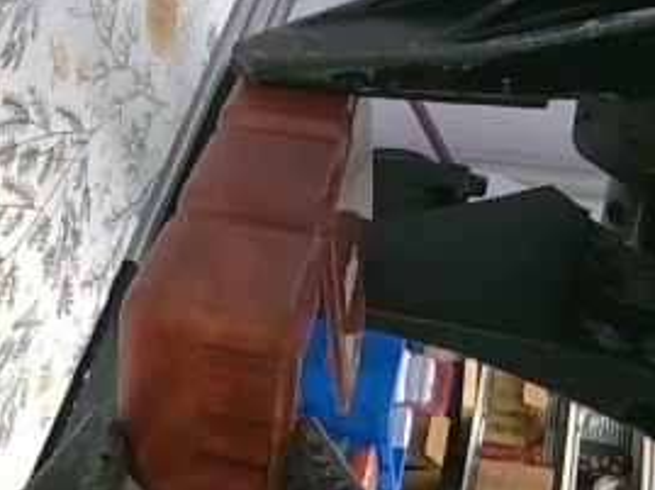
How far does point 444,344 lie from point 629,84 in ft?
0.196

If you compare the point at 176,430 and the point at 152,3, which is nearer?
the point at 176,430

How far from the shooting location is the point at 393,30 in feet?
0.558

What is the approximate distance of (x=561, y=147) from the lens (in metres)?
0.925

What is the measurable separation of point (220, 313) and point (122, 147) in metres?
0.341

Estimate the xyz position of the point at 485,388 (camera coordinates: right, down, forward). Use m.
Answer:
(0.694, 0.644, 4.313)

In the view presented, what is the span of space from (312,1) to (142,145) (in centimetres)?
33.7

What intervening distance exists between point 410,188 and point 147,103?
136 mm

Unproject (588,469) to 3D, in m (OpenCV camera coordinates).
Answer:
(1.100, 0.959, 4.143)

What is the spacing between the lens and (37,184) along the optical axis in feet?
1.199

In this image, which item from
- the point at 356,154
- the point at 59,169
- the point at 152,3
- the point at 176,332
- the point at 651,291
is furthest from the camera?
the point at 152,3

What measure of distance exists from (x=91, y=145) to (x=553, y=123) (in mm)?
592

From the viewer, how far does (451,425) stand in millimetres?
4221

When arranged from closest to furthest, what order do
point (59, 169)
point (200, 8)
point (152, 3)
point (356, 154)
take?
point (356, 154) → point (59, 169) → point (152, 3) → point (200, 8)

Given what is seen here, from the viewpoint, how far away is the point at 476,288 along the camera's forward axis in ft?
0.630

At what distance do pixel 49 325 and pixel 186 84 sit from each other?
0.179 metres

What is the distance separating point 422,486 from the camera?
159.66 inches

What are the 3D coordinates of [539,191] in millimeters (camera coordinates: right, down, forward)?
(47, -12, 224)

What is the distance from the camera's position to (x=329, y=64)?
163 millimetres

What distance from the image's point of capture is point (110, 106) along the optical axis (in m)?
0.422

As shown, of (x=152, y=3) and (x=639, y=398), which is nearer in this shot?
(x=639, y=398)

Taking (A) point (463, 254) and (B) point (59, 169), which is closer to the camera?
(A) point (463, 254)

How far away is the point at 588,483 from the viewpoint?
409.8 cm
